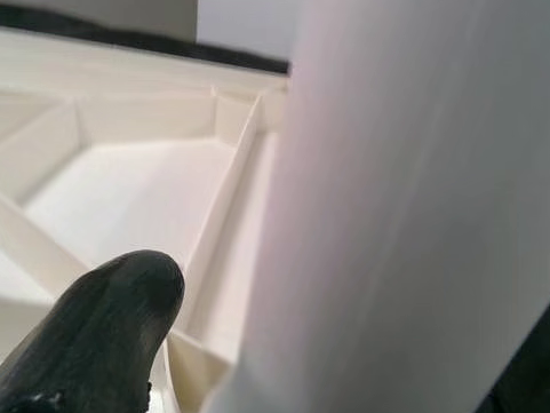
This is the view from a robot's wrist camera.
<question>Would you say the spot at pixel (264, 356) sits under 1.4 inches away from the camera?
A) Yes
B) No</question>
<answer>B)</answer>
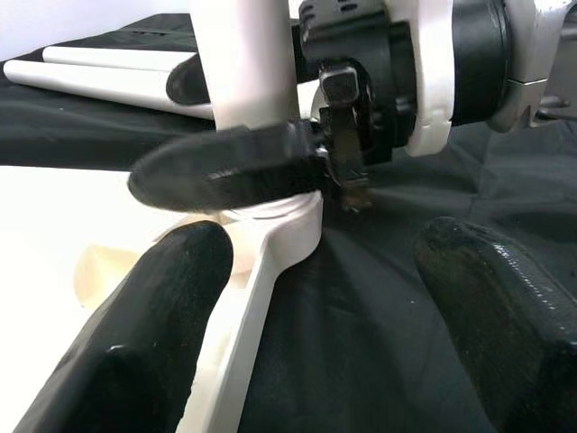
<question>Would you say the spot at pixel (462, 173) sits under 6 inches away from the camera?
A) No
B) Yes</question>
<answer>A)</answer>
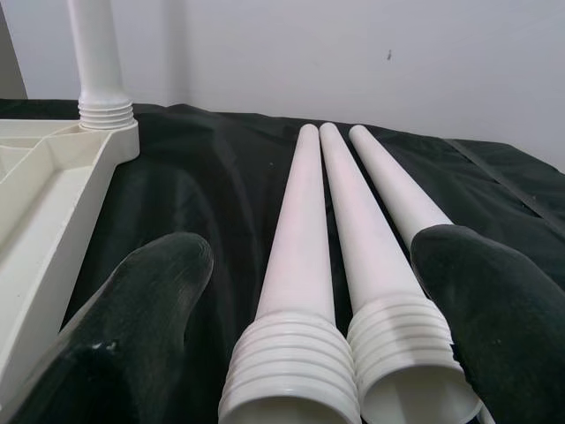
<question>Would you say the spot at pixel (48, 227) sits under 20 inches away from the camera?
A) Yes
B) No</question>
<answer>A)</answer>
